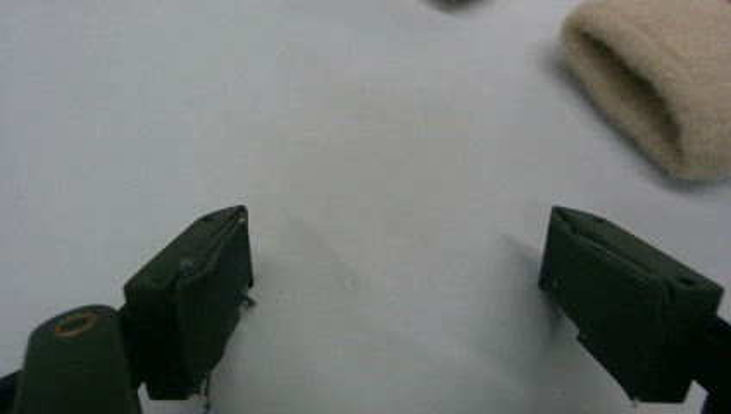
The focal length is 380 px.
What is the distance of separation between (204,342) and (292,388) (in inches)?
1.44

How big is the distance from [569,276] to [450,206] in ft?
0.15

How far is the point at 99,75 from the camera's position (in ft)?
0.47

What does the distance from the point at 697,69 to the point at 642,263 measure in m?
0.09

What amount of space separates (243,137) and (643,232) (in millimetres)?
133

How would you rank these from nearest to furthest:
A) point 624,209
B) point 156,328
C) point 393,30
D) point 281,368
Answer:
1. point 156,328
2. point 281,368
3. point 624,209
4. point 393,30

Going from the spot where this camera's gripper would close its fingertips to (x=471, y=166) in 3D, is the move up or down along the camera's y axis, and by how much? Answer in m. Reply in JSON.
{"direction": "up", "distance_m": 0.020}

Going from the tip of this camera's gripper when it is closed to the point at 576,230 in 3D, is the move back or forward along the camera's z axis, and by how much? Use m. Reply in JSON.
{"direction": "back", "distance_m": 0.033}

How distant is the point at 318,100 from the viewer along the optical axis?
0.14 metres

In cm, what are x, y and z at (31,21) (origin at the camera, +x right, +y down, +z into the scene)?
(-13.9, -7.7, 15.6)

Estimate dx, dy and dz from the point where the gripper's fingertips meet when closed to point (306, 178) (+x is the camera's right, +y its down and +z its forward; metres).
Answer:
(-0.028, -0.016, 0.011)

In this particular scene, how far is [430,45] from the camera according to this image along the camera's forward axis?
15.2 centimetres

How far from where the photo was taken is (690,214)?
11.8 cm

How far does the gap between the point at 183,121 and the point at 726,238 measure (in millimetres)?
181

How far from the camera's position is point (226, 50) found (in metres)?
0.15

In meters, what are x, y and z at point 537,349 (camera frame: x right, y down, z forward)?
(0.046, 0.038, 0.100)

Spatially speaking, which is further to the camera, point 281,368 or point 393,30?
point 393,30

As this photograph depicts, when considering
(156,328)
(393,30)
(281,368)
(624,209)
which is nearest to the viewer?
(156,328)

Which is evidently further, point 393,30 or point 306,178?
point 393,30

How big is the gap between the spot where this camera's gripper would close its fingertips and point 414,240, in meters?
0.007

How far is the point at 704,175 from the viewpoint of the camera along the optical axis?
11.4cm

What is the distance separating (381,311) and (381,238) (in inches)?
0.85

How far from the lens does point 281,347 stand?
0.10 metres

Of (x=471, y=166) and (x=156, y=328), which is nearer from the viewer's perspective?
(x=156, y=328)

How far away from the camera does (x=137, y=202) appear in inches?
4.68

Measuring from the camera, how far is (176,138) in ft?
0.43

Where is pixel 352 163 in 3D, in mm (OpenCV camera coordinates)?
(-4, -15, 126)
